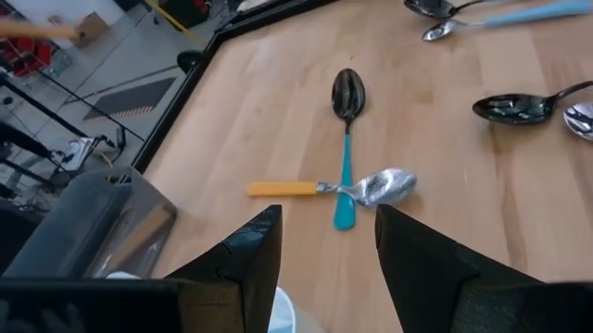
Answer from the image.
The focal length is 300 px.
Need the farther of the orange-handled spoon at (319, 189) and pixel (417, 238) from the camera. The orange-handled spoon at (319, 189)
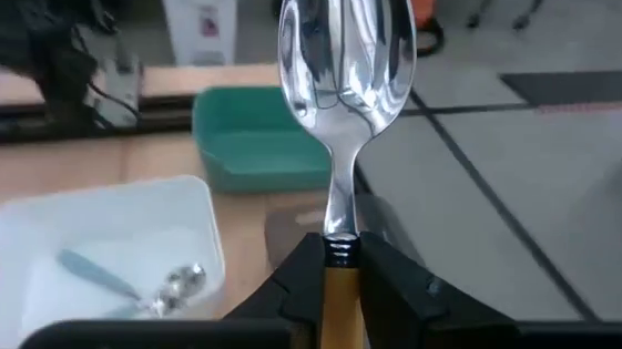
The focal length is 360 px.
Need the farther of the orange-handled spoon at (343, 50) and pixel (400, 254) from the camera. The orange-handled spoon at (343, 50)
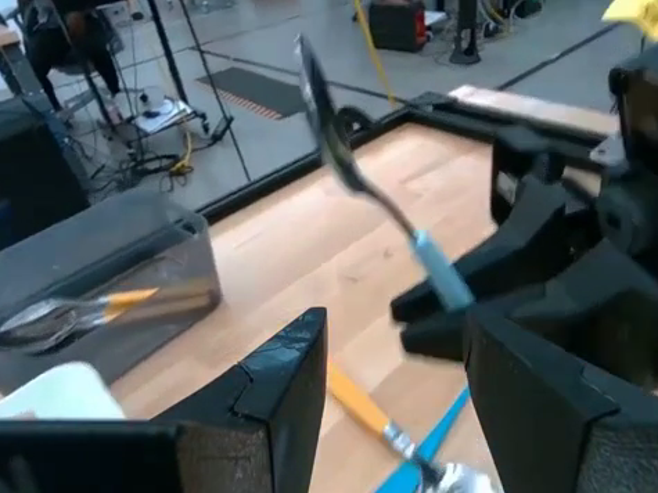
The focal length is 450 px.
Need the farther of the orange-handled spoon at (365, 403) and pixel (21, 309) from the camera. Pixel (21, 309)
